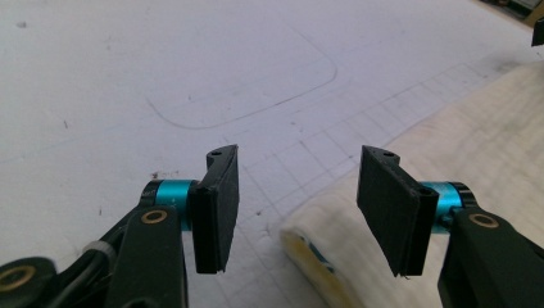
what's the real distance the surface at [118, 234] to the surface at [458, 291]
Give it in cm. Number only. 8.3
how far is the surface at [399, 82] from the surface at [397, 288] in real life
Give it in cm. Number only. 17.0
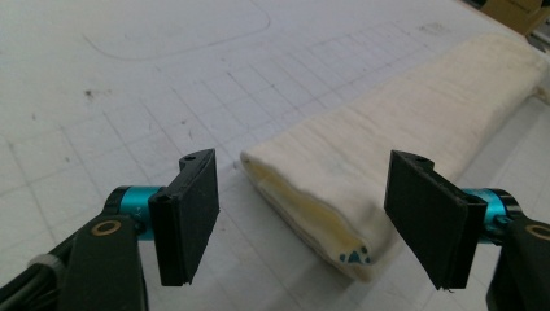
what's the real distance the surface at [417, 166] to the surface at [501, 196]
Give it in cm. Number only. 2.2
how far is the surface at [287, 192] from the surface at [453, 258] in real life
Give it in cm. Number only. 5.8
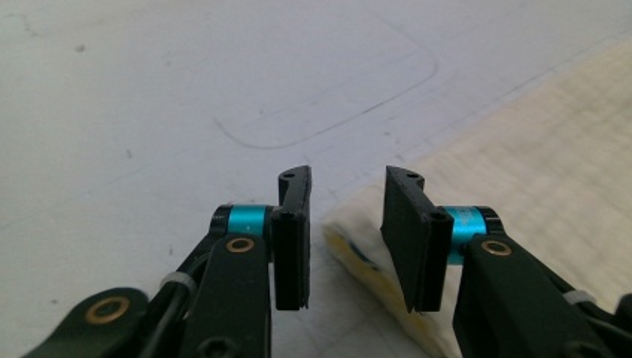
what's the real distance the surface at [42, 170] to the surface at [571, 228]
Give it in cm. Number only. 23.1
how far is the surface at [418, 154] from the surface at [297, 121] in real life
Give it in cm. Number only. 6.3
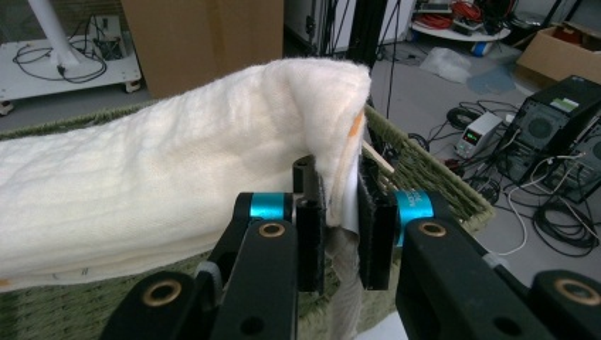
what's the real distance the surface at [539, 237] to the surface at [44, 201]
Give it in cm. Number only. 147.2
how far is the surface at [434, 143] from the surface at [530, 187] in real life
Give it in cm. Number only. 44.9
